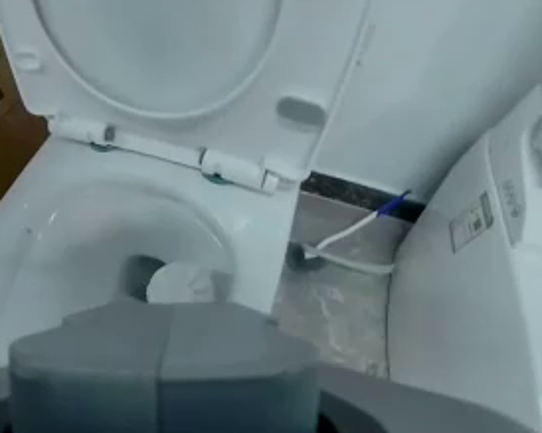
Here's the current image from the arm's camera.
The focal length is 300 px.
<question>Of the spot at [388, 42] and the hose at [347, 230], which one is farther from the camera?</question>
<answer>hose at [347, 230]</answer>
<question>What's the straight distance from the hose at [347, 230] over to the spot at [388, 42]? In millimetres, please.</question>
<answer>427</answer>
<question>Which has the larger depth value, the spot at [192, 38] or the spot at [169, 186]?</question>
<answer>spot at [169, 186]</answer>
<question>Which is further into the scene, the spot at [321, 111] or the spot at [137, 115]?</question>
<answer>spot at [137, 115]</answer>
